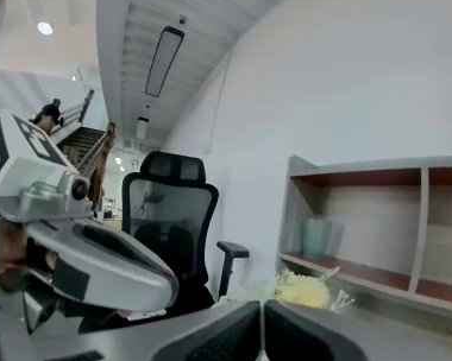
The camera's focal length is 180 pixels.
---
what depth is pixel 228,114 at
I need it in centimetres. 127.0
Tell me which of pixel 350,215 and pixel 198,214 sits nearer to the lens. pixel 350,215
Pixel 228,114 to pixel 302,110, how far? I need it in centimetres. 70.6
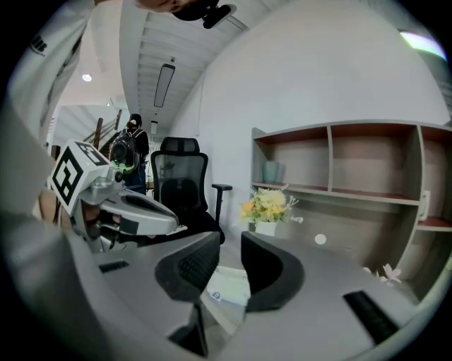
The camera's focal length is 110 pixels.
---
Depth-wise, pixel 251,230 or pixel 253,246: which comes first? pixel 253,246
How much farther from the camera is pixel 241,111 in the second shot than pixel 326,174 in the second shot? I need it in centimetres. 36.2
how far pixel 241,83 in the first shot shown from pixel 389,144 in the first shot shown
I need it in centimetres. 109.4
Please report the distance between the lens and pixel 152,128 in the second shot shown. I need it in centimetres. 291.5
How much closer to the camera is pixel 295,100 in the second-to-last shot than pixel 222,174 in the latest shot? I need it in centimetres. 19.9
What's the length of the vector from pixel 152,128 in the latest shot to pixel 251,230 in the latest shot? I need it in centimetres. 413.2
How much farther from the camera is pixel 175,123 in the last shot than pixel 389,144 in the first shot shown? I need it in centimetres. 233.4
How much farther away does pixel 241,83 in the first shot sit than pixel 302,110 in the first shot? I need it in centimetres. 57.4
